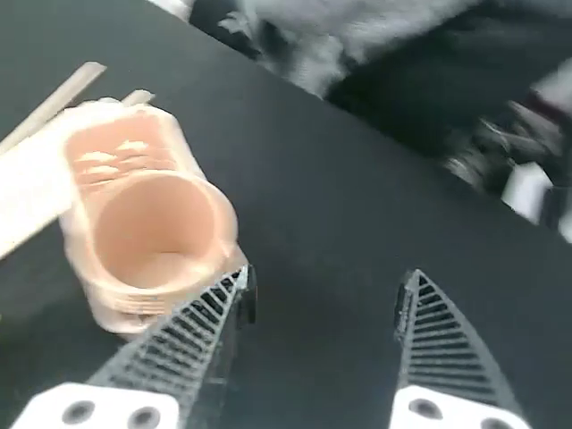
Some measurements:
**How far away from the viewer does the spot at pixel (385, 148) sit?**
0.483 m

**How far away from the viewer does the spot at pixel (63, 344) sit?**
0.345 m

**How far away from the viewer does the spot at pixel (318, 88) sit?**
0.521 m

